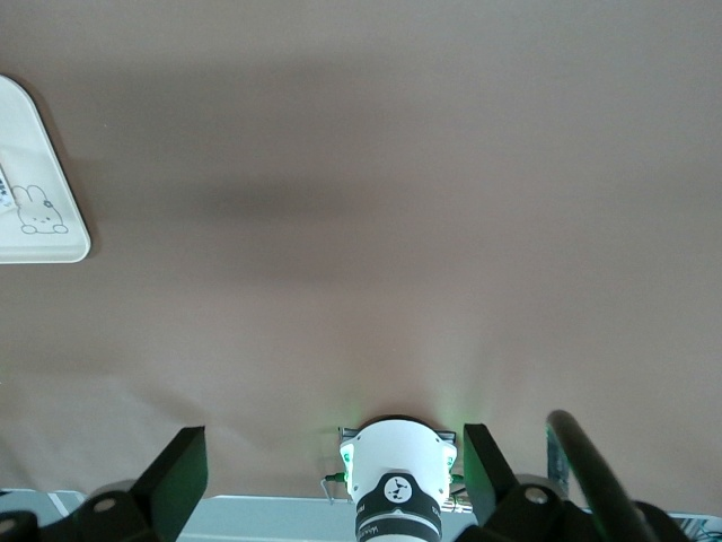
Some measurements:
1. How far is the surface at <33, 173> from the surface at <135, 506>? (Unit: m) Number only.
0.533
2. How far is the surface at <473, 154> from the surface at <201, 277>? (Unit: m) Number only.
0.363
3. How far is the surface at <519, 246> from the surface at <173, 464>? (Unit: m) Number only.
0.460
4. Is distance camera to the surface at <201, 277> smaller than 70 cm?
Yes.
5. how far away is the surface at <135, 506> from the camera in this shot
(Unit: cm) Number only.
10.4
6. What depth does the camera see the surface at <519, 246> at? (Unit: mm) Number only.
509
